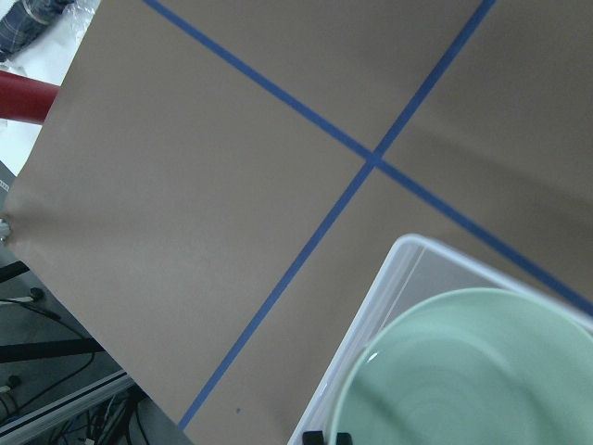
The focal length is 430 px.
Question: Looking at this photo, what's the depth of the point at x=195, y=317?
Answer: 47.0 cm.

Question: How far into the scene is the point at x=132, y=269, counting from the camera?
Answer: 49.8 cm.

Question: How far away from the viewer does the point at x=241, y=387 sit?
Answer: 45.5 cm.

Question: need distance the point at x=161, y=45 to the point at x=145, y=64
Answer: 2.8 cm.

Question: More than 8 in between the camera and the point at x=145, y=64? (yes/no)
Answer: Yes.

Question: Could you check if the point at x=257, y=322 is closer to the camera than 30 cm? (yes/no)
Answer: No.

